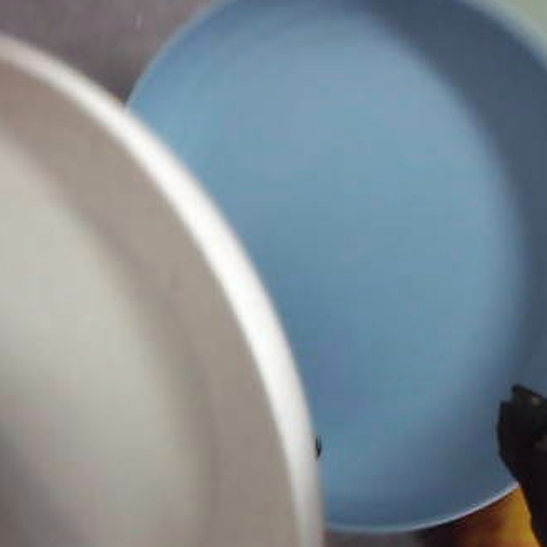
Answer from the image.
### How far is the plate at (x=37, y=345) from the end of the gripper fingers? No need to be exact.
It's 10 cm.

